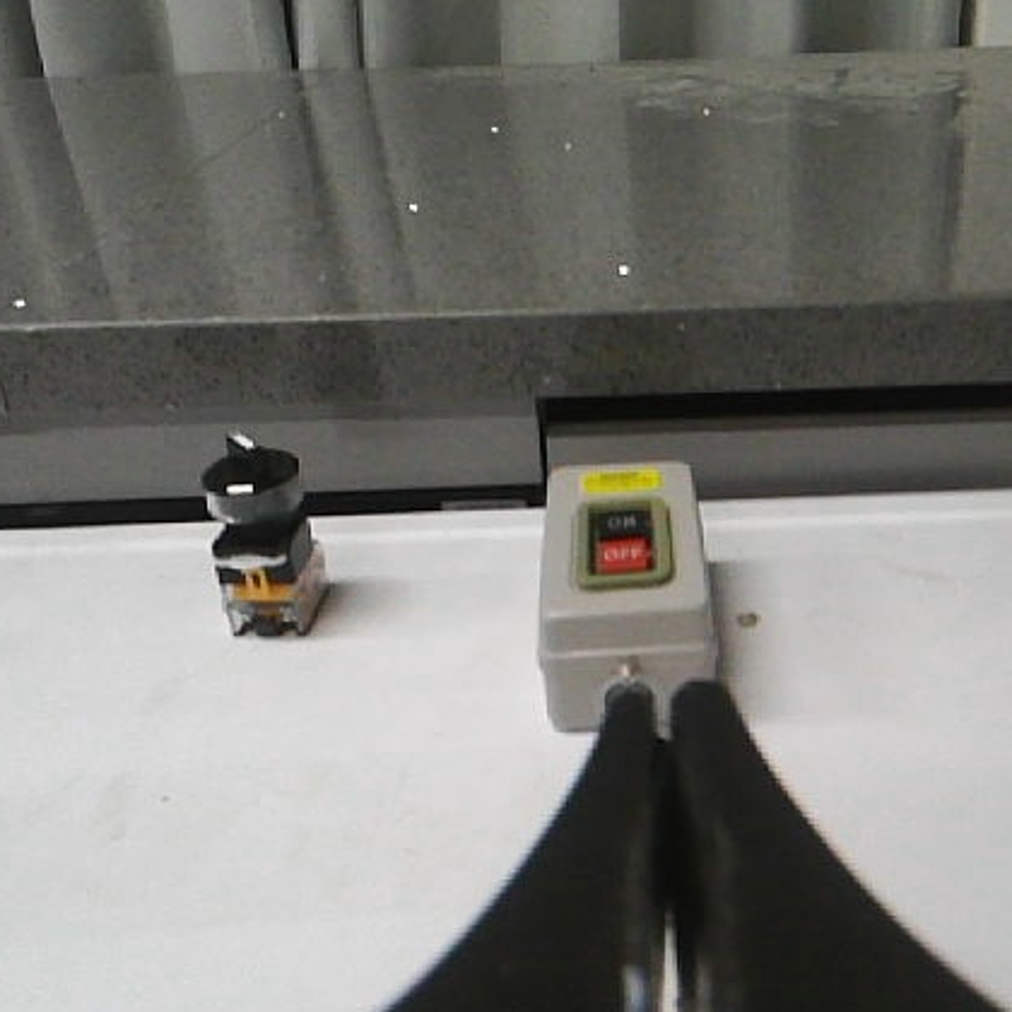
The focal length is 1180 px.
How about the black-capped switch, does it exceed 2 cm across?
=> yep
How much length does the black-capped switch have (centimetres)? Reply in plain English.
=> Probably 7.5 cm.
